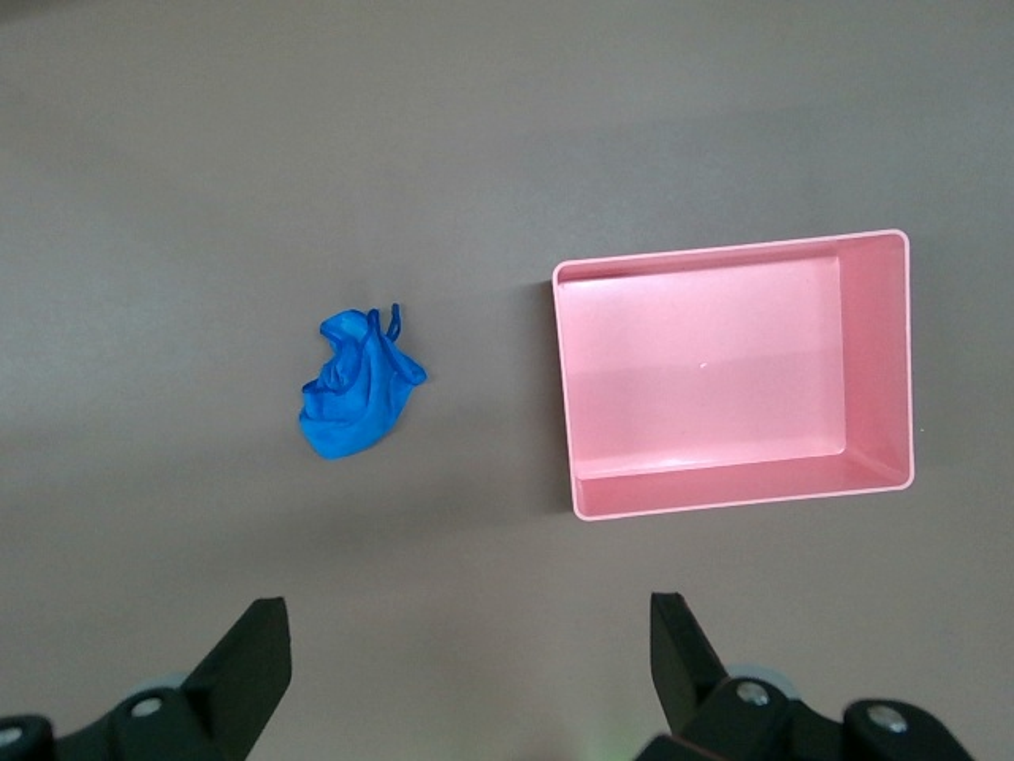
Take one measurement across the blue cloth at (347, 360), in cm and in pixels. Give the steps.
Physical size ≈ 13.3 cm
Edges: (331, 318), (378, 437)
Apparent size = sqrt((378 - 331)^2 + (437 - 318)^2) = 128 px
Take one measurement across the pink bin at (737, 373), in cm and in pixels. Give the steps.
Physical size ≈ 32.7 cm
Edges: (564, 392), (908, 359)
Apparent size = sqrt((908 - 564)^2 + (392 - 359)^2) = 346 px
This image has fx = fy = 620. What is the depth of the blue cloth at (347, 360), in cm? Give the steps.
Depth = focal length * physical size / apparent size = 620 * 13.3 / 128 = 64.4 cm
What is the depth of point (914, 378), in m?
0.652
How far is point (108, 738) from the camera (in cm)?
9.8
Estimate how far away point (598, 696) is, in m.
0.704
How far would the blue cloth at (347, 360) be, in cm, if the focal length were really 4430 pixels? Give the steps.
Depth = focal length * physical size / apparent size = 4430 * 13.3 / 128 = 460.3 cm
